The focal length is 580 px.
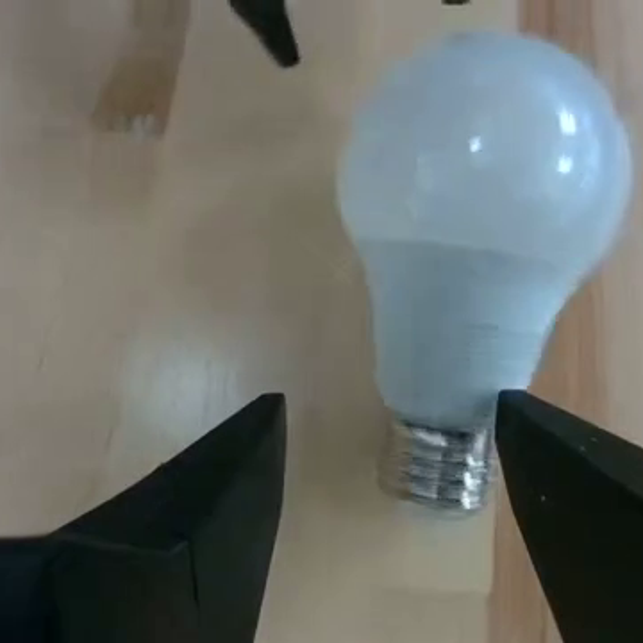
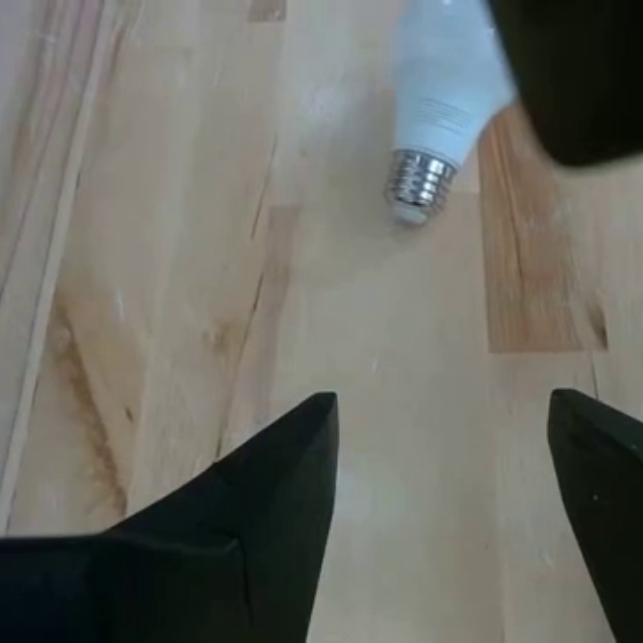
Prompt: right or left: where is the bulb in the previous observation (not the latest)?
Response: right

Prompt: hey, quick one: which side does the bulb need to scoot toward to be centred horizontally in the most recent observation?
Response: left

